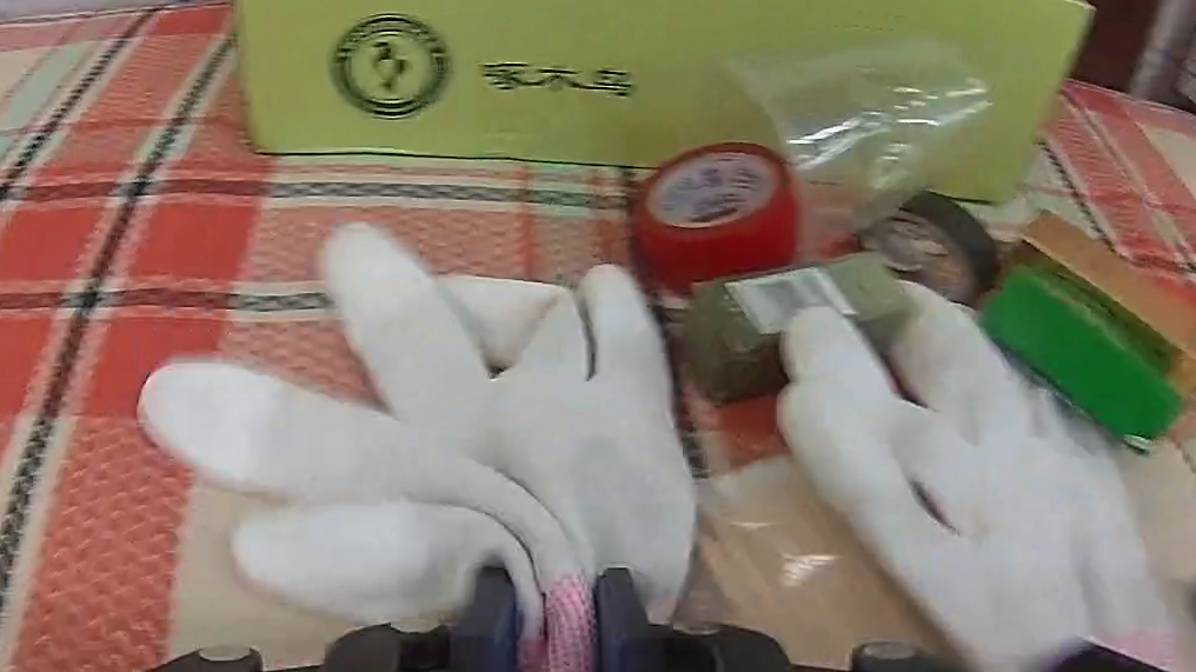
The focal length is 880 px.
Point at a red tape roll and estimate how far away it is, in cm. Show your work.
Position in the image: (718, 212)
Edges: (631, 240), (797, 190)
Size in the image = √((797 − 631)² + (240 − 190)²) = 173 px
True size ≈ 4.8 cm
Depth = focal length × true size / size in the image = 880 × 4.8 / 173 = 24.4 cm
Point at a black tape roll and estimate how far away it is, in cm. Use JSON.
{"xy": [936, 247], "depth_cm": 23.9}
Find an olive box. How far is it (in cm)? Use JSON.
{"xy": [789, 330], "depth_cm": 20.0}
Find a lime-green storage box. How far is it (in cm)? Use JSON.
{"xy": [630, 53], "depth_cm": 24.8}
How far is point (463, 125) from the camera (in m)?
0.263
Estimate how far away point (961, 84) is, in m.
0.230
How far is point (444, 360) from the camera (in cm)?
18.7
